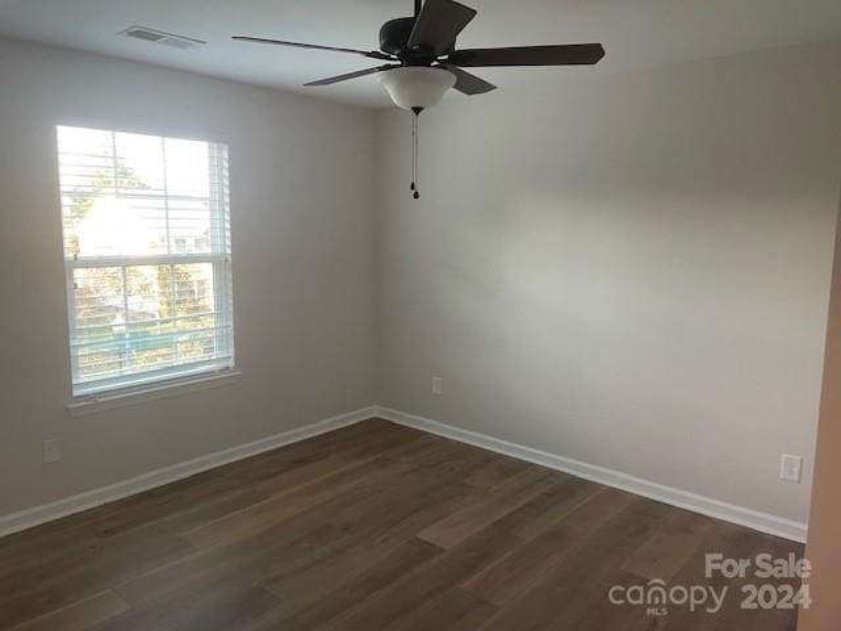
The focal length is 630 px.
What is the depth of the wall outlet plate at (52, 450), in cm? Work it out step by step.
Edge pixels: (52, 438), (52, 462)
Real span ≈ 12.7 cm
Span in pixels = 462 - 438 = 24 px
Distance = focal length · real span / span in pixels = 630 · 12.7 / 24 = 333.4 cm
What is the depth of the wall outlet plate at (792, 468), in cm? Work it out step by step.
Edge pixels: (791, 454), (791, 481)
Real span ≈ 13.6 cm
Span in pixels = 481 - 454 = 27 px
Distance = focal length · real span / span in pixels = 630 · 13.6 / 27 = 317.3 cm
